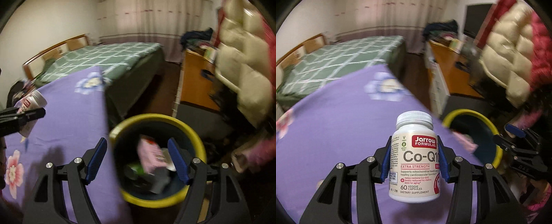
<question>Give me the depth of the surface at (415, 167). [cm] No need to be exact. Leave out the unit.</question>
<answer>8</answer>
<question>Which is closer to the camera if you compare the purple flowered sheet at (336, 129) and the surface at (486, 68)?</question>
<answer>purple flowered sheet at (336, 129)</answer>
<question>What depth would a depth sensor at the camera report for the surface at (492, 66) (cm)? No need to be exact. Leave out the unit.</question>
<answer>35</answer>
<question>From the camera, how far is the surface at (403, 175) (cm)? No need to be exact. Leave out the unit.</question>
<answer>7</answer>
